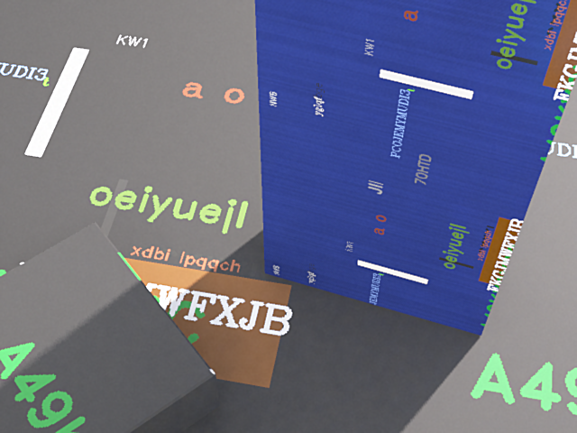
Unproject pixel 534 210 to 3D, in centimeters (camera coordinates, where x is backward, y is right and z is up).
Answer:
(-39.2, 10.5, 0.3)

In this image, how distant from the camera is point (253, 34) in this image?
454 millimetres

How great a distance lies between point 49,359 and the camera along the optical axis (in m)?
0.320

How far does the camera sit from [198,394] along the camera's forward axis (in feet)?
1.050

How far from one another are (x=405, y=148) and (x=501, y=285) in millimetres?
111

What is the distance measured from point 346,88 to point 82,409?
5.52 inches

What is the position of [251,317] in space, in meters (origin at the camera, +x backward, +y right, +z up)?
(-0.361, -0.015, -0.040)

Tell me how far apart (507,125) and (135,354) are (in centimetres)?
15.0

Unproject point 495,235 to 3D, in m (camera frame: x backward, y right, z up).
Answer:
(-0.303, 0.069, -0.006)

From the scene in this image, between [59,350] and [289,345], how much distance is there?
0.087 meters

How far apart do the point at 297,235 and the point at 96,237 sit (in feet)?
0.254

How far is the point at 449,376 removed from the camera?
0.347 metres

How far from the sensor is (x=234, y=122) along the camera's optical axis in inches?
16.55

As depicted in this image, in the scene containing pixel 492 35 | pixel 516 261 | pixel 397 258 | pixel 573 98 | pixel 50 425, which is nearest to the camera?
pixel 492 35

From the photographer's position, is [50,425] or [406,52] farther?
[50,425]

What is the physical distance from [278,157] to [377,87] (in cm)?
5.4

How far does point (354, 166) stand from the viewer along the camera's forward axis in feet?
0.979

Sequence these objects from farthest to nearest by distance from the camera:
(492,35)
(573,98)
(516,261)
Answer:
(573,98), (516,261), (492,35)

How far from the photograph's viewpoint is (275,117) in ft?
0.958

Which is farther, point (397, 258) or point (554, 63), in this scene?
point (397, 258)

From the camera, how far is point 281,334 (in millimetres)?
357

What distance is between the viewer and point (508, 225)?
296 mm

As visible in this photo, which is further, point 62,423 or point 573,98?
point 573,98
